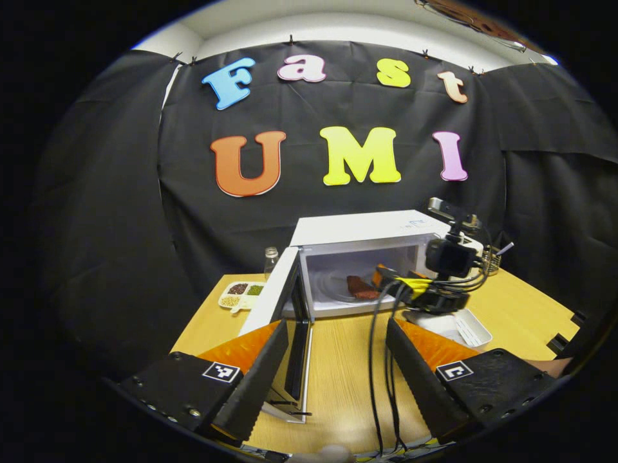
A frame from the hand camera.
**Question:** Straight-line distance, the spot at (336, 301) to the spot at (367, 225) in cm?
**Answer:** 24.0

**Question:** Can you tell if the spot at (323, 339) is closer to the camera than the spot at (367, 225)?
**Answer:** yes

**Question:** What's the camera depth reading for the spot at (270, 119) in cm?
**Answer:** 73.1

